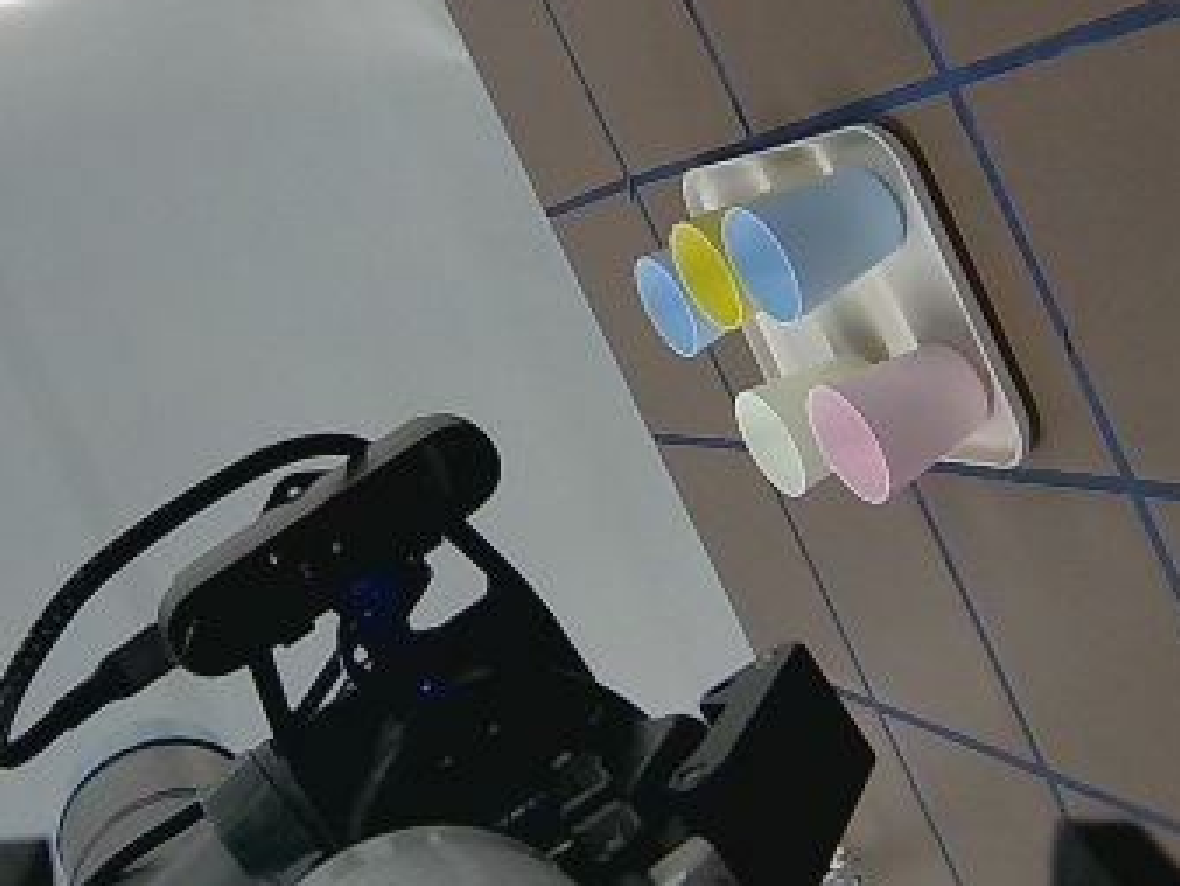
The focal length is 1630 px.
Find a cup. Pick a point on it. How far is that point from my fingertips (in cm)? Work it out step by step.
Where the fingertips would meet: at (543, 866), depth ≈ 16.0 cm
Cup: at (894, 418), depth ≈ 92.5 cm
Forward = object depth - fingertip depth = 92.5 - 16.0 = 76.5 cm
Right of the fingertips ≈ 25.5 cm
Down from the fingertips ≈ 2.1 cm
Straight-line distance = √(forward² + right² + down²) = √(76.5² + 25.5² + 2.1²) = 80.7 cm
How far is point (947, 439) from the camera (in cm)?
94.0
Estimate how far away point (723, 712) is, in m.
0.318
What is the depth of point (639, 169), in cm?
127.6
